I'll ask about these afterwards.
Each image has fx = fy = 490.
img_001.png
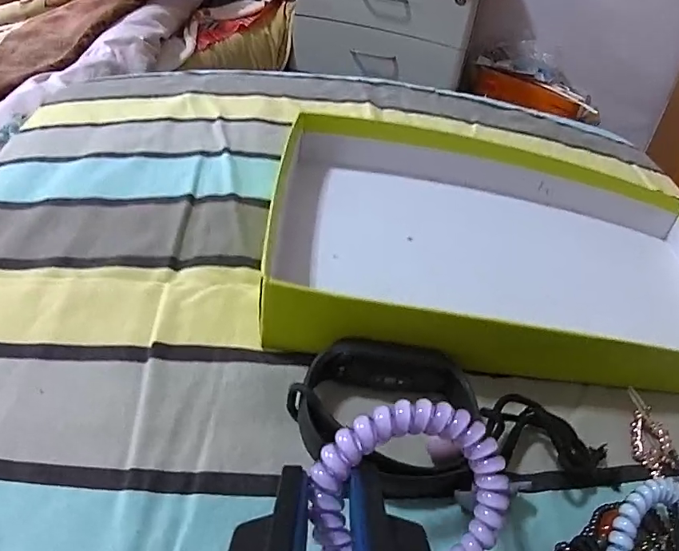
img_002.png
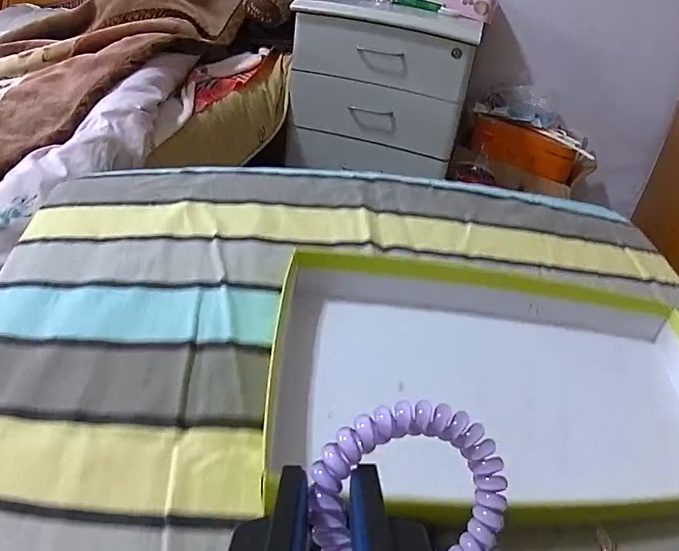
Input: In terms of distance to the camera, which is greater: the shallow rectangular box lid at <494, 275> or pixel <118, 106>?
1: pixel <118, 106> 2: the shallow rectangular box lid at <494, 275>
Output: 1: pixel <118, 106>
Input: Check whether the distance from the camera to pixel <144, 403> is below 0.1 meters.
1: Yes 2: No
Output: 2: No
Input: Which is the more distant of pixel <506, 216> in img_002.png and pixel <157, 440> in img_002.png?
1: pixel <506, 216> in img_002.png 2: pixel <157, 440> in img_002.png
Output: 1: pixel <506, 216> in img_002.png
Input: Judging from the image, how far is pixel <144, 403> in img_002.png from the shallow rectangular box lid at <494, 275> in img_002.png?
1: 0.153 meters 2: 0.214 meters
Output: 2: 0.214 meters
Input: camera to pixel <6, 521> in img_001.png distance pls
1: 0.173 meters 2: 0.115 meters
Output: 2: 0.115 meters
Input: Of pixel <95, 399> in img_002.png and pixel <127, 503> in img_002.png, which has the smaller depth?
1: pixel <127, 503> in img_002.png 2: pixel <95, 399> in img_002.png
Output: 1: pixel <127, 503> in img_002.png
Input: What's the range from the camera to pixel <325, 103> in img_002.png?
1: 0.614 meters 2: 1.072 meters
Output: 2: 1.072 meters
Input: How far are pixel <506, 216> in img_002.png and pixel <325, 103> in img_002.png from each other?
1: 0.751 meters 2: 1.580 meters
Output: 1: 0.751 meters
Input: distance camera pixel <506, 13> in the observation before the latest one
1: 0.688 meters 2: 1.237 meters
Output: 2: 1.237 meters
